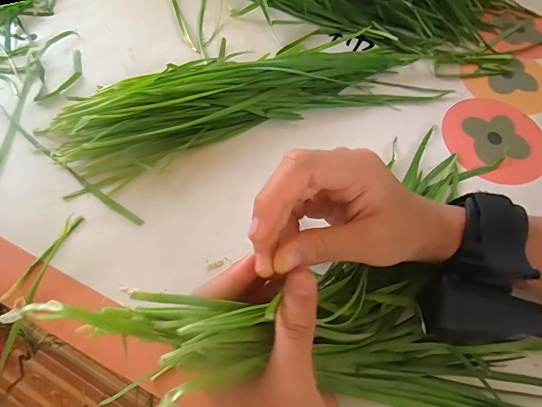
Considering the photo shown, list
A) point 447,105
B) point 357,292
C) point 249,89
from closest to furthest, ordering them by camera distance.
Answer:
point 357,292 → point 249,89 → point 447,105

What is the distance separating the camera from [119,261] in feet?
0.865

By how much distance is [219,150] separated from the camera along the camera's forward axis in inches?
12.23

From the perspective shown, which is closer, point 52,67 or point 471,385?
point 471,385

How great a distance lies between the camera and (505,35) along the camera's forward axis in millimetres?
416

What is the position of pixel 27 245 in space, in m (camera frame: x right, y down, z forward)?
(-0.169, 0.029, 0.262)

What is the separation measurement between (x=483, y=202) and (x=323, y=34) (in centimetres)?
25.9

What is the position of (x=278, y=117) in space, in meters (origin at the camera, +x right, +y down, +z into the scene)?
(0.006, -0.076, 0.330)

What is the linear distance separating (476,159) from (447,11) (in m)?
0.185

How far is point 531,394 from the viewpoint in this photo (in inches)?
9.26

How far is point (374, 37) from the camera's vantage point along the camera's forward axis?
396 mm

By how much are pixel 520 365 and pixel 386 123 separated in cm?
21.0

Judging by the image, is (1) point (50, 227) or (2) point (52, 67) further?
(2) point (52, 67)

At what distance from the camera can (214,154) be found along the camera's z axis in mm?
308

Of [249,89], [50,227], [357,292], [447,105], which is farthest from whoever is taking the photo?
[447,105]

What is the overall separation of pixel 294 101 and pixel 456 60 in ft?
0.608

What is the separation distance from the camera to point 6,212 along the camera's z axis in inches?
10.81

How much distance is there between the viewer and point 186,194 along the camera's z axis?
291mm

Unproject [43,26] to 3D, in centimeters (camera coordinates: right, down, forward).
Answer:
(-22.6, -17.6, 37.4)

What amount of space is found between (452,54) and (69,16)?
393mm

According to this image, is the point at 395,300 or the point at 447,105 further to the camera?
the point at 447,105

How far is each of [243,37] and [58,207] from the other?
9.47 inches

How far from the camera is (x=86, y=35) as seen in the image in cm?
37.1
